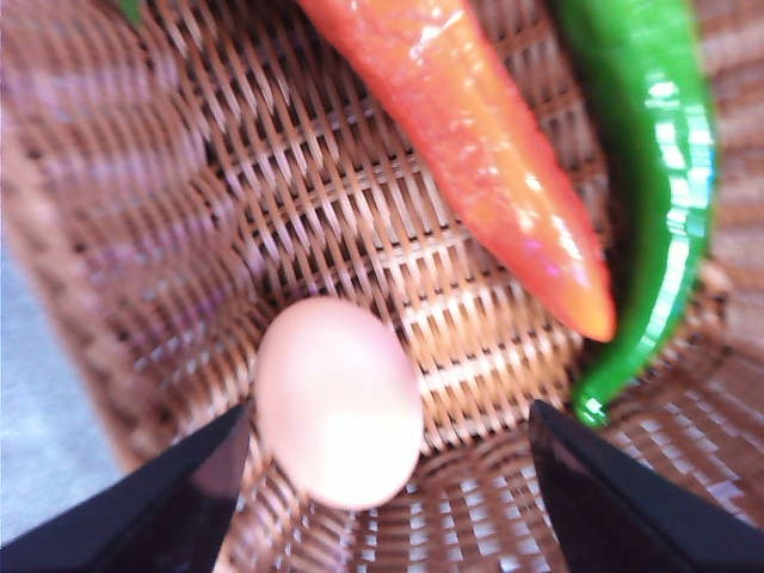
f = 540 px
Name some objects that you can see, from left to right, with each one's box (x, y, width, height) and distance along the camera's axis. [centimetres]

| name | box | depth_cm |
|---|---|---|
| brown wicker basket | [2, 0, 762, 572] | 15.9 |
| brown egg | [254, 298, 169, 212] | 14.1 |
| red chili pepper | [298, 0, 317, 341] | 12.9 |
| green chili pepper | [553, 0, 162, 426] | 13.7 |

